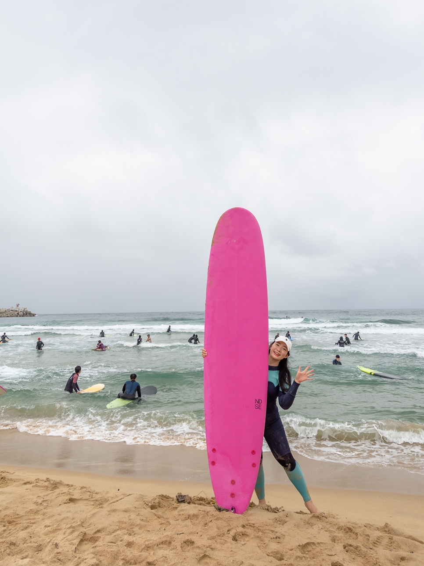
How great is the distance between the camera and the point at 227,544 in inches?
91.2

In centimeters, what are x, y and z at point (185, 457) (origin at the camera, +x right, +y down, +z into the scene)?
(-42, 283, 495)

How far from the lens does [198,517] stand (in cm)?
273

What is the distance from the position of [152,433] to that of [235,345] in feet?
12.3

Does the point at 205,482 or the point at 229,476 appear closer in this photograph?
the point at 229,476

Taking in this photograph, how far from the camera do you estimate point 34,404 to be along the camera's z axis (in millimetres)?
7918

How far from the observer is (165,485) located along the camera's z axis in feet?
13.4

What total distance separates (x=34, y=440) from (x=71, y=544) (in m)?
4.29

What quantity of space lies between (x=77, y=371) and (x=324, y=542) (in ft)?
27.2

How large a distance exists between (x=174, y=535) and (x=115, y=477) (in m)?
2.32

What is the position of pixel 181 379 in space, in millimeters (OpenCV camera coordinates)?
(-1071, 3398, 10703)

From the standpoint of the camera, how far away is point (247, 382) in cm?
322

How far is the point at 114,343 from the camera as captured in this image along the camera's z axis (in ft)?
74.7

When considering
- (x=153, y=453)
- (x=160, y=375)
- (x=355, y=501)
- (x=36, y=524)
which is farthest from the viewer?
(x=160, y=375)

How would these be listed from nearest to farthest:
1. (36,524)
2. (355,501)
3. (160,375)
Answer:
(36,524) → (355,501) → (160,375)

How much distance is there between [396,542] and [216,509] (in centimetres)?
154

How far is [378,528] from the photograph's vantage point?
2.73 metres

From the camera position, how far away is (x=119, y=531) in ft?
8.25

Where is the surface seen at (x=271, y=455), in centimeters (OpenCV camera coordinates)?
(98, 284, 505)

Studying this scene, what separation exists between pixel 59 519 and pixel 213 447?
1532 mm

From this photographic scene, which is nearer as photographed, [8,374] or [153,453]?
[153,453]

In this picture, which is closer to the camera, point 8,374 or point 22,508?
point 22,508

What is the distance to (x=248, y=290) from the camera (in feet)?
11.7
